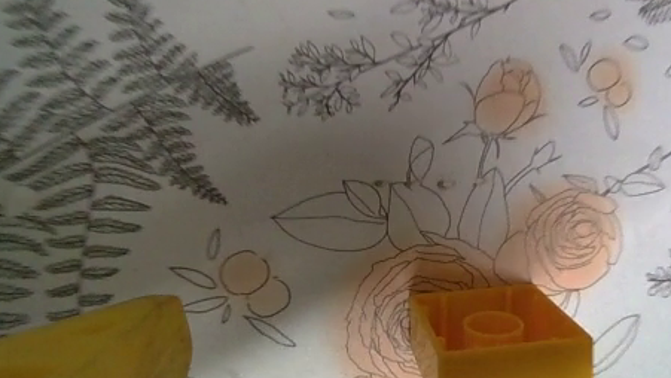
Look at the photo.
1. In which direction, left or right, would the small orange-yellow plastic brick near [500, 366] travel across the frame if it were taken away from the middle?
right
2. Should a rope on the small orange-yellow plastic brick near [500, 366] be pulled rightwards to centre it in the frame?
no
